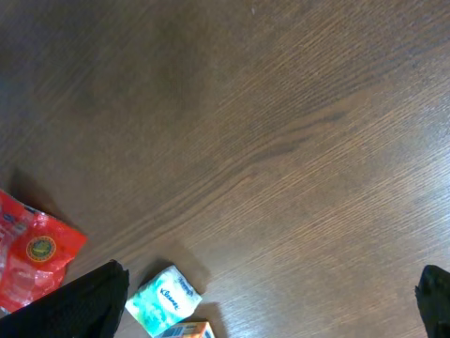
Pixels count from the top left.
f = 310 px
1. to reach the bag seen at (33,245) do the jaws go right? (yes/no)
No.
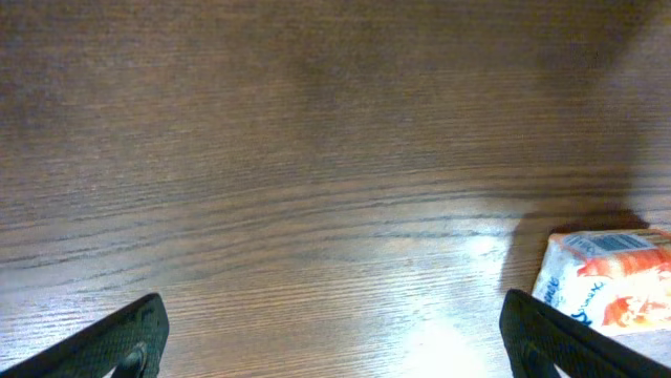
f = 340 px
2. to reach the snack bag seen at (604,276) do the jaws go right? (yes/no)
Yes.
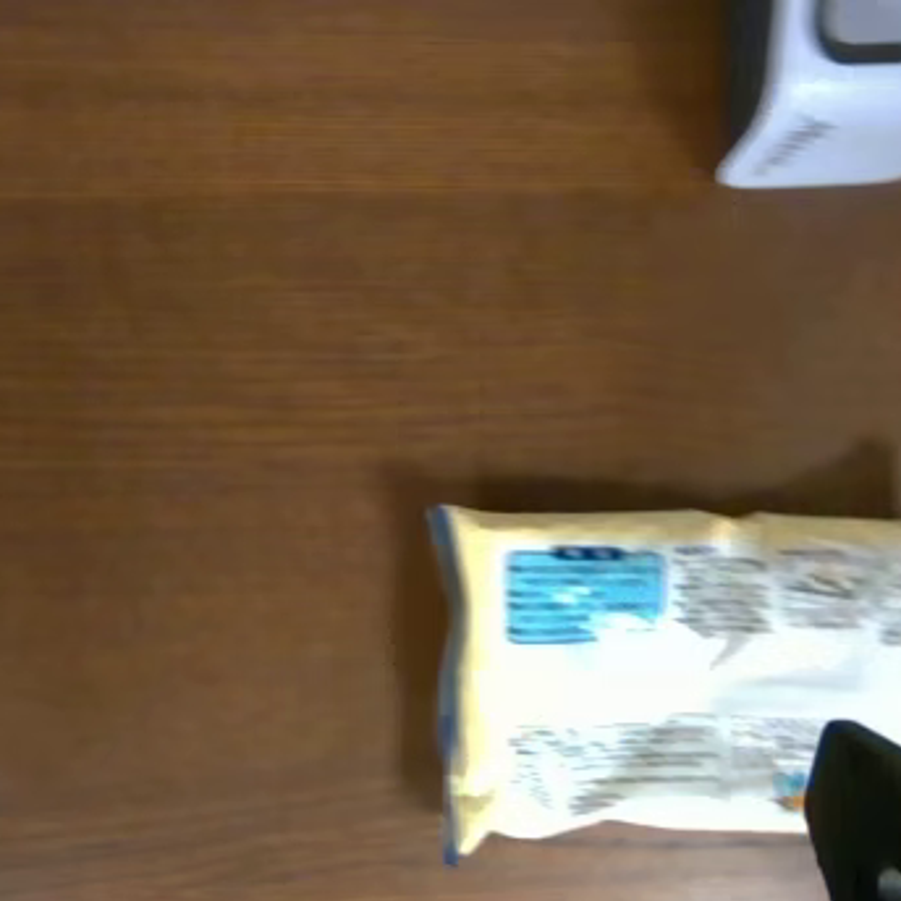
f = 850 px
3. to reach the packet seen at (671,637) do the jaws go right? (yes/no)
Yes.
